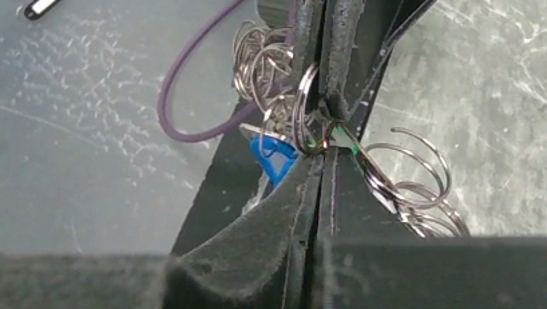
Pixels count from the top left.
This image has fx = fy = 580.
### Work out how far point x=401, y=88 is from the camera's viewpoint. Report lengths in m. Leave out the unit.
0.518

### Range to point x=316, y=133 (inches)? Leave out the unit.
5.4

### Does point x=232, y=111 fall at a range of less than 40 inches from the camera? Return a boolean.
true

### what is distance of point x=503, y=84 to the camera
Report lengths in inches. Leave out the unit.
19.5

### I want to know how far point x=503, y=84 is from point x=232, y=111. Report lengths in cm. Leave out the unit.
24.9

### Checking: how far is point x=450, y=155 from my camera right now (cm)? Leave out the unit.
48.4

